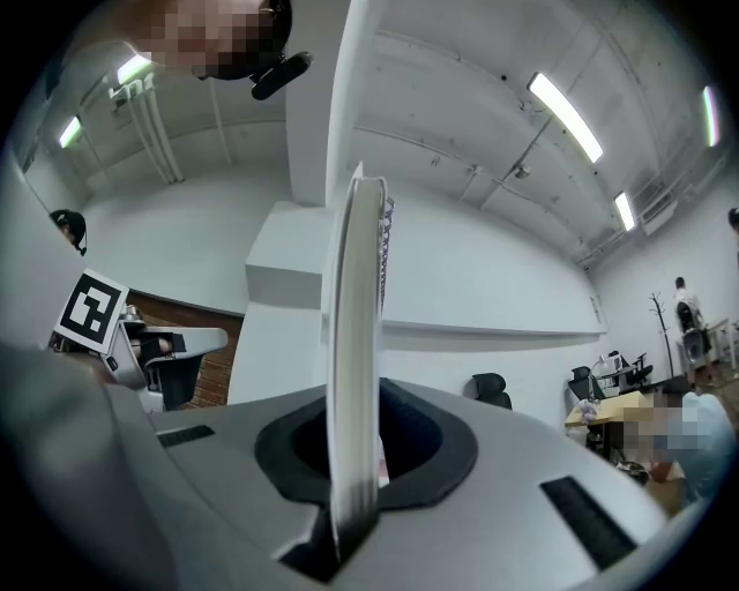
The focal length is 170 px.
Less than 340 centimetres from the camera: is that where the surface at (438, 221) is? yes
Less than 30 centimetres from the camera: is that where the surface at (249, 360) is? no
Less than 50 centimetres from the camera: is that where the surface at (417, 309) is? no
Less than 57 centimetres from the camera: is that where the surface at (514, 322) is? no
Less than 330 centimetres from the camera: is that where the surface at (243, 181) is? yes
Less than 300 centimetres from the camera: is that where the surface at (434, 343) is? yes
